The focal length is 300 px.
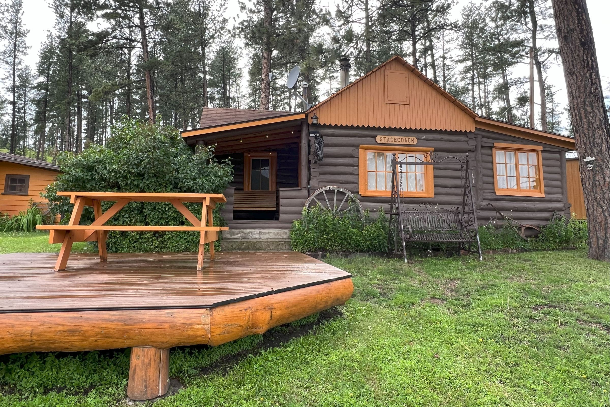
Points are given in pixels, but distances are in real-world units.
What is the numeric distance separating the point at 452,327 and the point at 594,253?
17.2 feet

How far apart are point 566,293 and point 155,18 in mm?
18024

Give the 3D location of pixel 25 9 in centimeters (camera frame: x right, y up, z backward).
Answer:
(-2163, 1498, -2289)

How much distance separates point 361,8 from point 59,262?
1083cm

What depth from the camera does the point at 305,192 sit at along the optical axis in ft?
21.9

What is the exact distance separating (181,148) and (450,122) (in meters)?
6.52

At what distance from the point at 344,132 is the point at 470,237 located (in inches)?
140

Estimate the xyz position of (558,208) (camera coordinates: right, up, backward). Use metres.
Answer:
(6.60, -0.14, -7.71)

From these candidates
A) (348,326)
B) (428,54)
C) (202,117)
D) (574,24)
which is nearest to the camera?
(348,326)

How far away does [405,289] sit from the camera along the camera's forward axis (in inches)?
149

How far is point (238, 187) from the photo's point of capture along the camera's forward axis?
32.7ft

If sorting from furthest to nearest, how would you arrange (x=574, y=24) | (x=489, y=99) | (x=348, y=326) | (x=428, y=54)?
(x=489, y=99) → (x=428, y=54) → (x=574, y=24) → (x=348, y=326)

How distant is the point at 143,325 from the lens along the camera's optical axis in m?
1.71

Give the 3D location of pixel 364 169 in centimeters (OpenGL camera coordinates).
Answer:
(142, 81, -712)

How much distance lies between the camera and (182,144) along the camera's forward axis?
6.85 m

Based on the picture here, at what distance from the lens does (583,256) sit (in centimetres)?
591

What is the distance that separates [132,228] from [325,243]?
12.4 ft

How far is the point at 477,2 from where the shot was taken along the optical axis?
1591cm

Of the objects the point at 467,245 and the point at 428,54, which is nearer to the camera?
the point at 467,245

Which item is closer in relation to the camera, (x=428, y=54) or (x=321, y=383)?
(x=321, y=383)

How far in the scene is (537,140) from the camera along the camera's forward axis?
25.8 feet

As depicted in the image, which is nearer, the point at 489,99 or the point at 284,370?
the point at 284,370

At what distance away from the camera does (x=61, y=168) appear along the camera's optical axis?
569 centimetres
